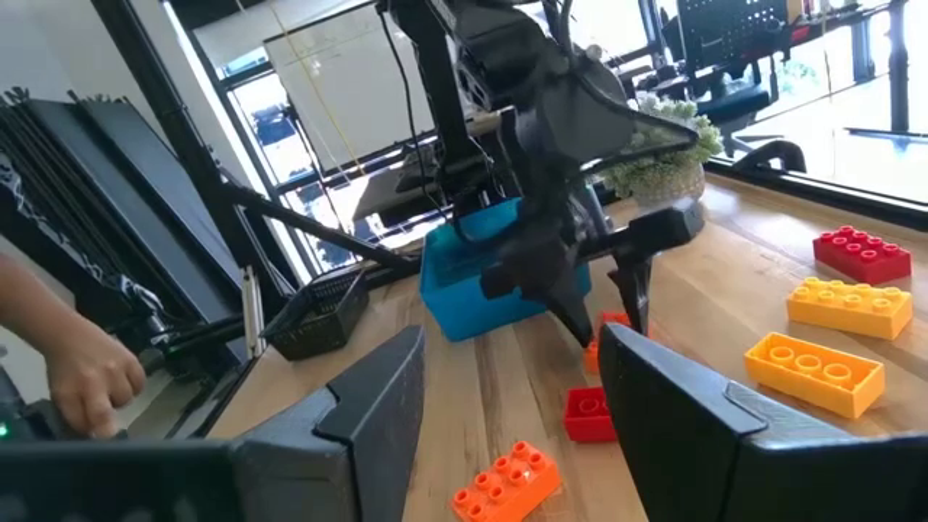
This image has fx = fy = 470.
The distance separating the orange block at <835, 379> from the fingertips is 261 millimetres.
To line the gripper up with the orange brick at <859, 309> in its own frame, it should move 251 millimetres right and 86 millimetres down.
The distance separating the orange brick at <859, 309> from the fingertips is 326 millimetres.
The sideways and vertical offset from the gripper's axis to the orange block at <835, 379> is 199 millimetres right and 103 millimetres down.
